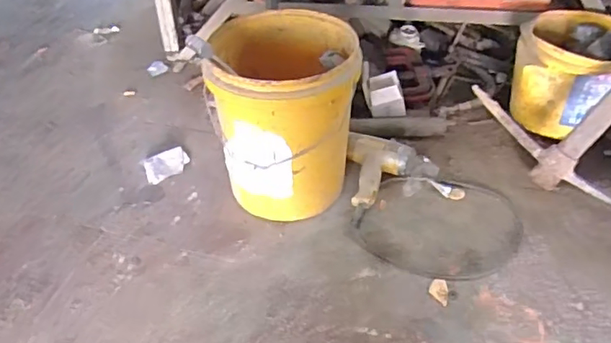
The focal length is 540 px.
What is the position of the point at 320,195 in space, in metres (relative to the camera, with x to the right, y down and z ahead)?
(0.033, 0.052, 1.169)

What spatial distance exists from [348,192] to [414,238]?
0.185 meters

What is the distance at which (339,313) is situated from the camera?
102.3 cm

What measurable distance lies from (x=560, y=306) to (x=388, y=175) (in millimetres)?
448

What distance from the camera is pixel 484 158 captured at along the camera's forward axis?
1.363 m

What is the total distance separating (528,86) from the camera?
137.1 centimetres

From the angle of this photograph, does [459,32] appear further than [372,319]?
Yes

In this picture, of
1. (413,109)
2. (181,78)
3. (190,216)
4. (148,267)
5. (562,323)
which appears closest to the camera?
(562,323)

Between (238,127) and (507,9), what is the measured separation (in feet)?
3.059

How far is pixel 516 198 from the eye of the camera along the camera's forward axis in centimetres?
124.7

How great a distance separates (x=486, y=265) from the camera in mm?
1109

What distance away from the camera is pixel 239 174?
3.755ft

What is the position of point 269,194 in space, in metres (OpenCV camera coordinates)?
(-0.077, 0.048, 1.141)

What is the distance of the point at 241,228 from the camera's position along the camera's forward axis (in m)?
1.188

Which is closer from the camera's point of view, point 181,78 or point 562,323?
point 562,323

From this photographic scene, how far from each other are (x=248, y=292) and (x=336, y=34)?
22.22 inches

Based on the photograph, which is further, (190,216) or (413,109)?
(413,109)

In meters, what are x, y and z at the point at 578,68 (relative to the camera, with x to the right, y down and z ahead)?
(0.638, -0.242, 1.288)

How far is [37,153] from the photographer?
1399mm

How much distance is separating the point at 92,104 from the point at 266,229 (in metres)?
0.731

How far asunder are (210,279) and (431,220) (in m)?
0.490

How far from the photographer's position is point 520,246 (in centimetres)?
115.2

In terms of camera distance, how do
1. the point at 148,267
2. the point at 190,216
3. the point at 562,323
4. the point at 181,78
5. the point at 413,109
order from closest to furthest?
the point at 562,323
the point at 148,267
the point at 190,216
the point at 413,109
the point at 181,78
